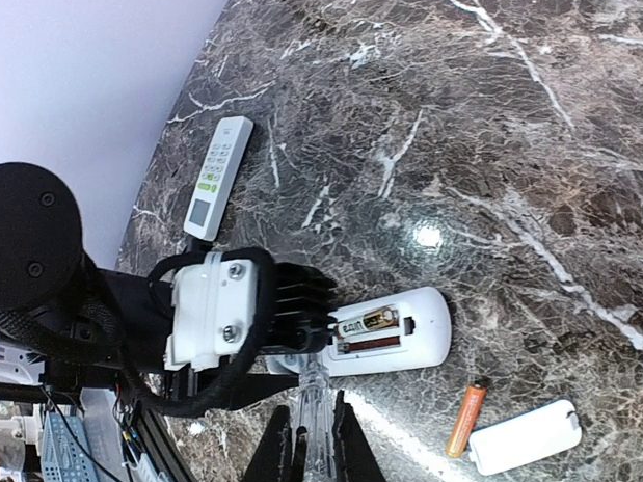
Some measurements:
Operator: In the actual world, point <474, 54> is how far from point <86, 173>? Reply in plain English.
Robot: Roughly 59.6 cm.
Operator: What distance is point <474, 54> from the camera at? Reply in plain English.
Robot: I'd estimate 21.4 cm.
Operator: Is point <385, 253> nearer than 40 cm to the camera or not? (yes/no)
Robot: yes
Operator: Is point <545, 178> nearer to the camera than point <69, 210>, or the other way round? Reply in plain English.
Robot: I'd say point <69, 210>.
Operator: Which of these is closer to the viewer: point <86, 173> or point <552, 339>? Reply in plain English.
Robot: Point <552, 339> is nearer the lens.
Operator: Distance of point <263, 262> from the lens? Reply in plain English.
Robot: 13.3 cm or so.
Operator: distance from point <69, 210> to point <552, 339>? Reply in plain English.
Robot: Around 22.4 cm.
